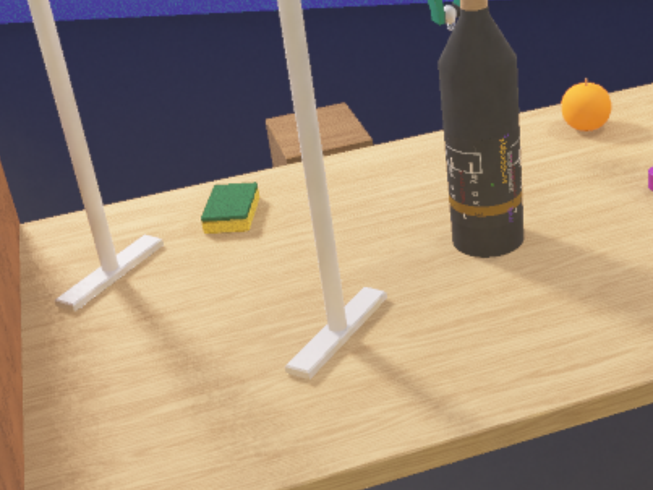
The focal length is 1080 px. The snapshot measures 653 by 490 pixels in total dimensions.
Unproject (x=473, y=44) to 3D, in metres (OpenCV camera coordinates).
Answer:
(0.159, -0.216, 1.153)

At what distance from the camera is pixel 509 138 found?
1203 millimetres

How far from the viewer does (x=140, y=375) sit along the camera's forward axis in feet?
3.81

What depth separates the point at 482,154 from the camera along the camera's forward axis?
1.20 m

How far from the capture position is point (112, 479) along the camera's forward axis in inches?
40.43

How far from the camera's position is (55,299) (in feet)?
4.25

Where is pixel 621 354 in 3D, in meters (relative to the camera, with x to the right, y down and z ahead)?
(0.301, 0.112, 1.081)

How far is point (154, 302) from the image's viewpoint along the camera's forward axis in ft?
4.21

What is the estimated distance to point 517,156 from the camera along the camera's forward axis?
4.024 ft

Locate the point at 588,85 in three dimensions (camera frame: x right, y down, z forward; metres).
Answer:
(0.373, -0.227, 1.505)

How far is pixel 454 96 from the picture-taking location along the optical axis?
1180mm

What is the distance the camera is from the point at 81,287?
1.31 m
